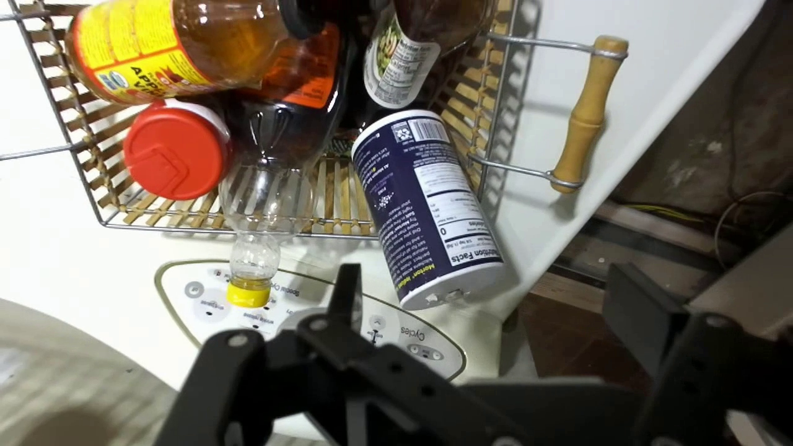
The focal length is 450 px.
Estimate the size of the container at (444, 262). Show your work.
Actual size ~ 14.7 cm
Edges: (388, 116), (457, 296)
Apparent size = sqrt((457 - 388)**2 + (296 - 116)**2) = 193 px
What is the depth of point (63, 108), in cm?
33.6
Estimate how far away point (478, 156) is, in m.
0.37
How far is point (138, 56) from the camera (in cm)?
28.5
